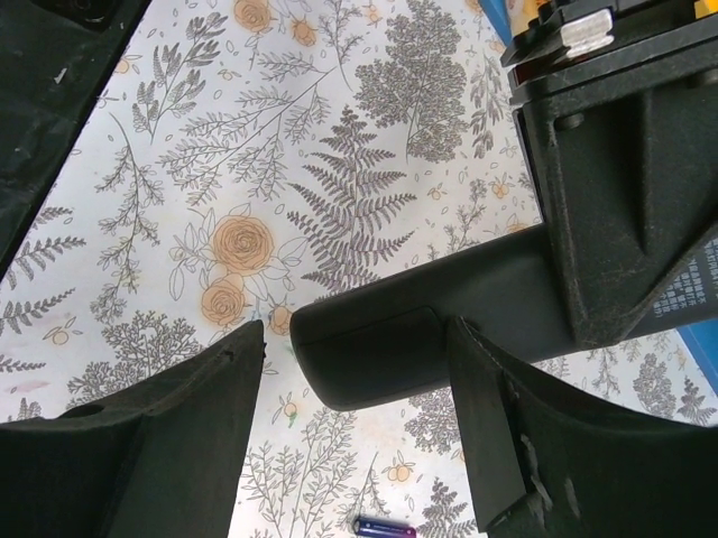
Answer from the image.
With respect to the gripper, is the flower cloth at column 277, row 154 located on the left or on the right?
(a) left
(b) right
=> (a)
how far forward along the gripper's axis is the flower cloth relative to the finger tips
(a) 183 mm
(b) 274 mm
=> (a)
